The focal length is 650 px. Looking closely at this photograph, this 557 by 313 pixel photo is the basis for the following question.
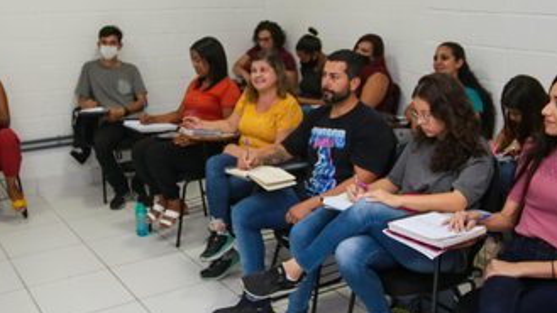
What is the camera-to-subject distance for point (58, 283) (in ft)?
12.4

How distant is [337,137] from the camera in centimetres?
325

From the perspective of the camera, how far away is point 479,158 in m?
2.75

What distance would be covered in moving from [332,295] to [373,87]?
5.60 ft

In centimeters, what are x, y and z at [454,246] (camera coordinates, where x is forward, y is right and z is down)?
(238, 64, 33)

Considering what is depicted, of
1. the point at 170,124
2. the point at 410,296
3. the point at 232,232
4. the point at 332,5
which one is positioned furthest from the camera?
the point at 332,5

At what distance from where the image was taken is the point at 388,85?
474cm

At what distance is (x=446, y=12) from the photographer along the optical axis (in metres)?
4.40

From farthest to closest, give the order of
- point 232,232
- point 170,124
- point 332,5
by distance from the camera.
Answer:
point 332,5, point 170,124, point 232,232

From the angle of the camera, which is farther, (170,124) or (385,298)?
(170,124)

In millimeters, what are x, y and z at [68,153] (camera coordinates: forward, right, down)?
(5634, -1803, -30)

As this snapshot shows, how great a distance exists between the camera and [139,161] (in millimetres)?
4537

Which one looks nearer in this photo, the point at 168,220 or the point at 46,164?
the point at 168,220

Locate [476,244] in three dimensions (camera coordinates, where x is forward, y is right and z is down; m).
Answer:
(2.60, 0.79, 0.35)

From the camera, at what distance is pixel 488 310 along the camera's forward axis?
2.13 metres

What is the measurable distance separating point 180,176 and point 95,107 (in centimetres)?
142

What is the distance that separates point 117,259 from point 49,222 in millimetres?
996

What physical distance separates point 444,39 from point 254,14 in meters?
2.41

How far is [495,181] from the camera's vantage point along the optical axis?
276 cm

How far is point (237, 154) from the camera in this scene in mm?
3746

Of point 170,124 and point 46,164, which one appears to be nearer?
point 170,124

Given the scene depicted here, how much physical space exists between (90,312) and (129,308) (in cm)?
20

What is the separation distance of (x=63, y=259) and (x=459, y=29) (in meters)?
2.96
